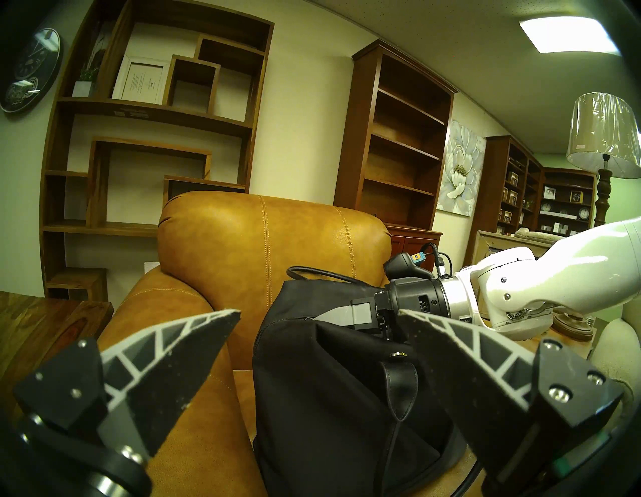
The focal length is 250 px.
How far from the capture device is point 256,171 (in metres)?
1.68

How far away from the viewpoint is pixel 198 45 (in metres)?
1.10

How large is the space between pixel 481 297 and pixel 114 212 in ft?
5.96

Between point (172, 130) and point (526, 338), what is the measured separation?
181.5 cm

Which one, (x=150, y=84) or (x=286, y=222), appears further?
(x=150, y=84)

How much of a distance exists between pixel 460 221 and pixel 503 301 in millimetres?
3178

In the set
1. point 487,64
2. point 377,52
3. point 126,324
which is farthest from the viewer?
point 487,64

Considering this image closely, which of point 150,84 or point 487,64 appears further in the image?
point 487,64

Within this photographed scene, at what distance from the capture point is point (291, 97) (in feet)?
5.48

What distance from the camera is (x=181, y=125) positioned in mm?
1380

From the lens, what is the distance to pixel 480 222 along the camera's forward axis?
3.00 meters

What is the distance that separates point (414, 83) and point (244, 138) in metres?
1.51

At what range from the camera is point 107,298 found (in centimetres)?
136.8

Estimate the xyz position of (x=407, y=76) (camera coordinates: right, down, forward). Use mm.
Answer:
(719, -1391, 1811)

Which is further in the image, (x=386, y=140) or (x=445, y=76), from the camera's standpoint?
(x=445, y=76)

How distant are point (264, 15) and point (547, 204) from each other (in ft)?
15.50

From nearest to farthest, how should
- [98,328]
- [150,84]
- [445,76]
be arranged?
[98,328], [150,84], [445,76]

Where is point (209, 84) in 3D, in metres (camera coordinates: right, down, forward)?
(-0.685, -1.015, 1.384)

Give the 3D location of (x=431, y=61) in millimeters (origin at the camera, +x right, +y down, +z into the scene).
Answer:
(1100, -1802, 2087)

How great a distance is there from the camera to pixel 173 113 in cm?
116.5

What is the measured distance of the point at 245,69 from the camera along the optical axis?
143.6 centimetres

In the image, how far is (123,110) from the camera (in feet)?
3.63

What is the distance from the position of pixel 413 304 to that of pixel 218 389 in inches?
12.11
